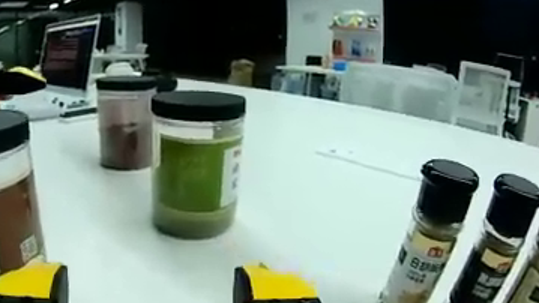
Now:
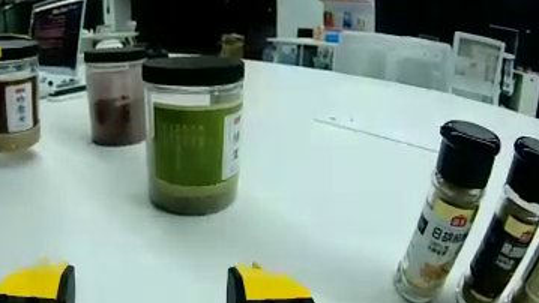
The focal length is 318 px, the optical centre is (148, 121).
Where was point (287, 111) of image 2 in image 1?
[289, 142]
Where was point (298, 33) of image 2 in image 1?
[306, 61]
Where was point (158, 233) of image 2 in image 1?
[159, 254]
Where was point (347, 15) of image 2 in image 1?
[356, 44]
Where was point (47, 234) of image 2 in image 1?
[55, 250]
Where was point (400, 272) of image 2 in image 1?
[381, 298]
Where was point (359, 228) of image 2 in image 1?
[348, 257]
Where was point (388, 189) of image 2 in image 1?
[380, 220]
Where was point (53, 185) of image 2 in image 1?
[61, 204]
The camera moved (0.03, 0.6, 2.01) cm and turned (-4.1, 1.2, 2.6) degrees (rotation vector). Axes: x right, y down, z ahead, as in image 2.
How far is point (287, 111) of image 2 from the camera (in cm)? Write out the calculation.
Same point in image 1: (289, 142)
Lens distortion: too large to triangulate
Depth ≈ 52.4 cm
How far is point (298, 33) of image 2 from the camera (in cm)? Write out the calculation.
Same point in image 1: (306, 61)
Lens distortion: too large to triangulate
Depth ≈ 498.4 cm
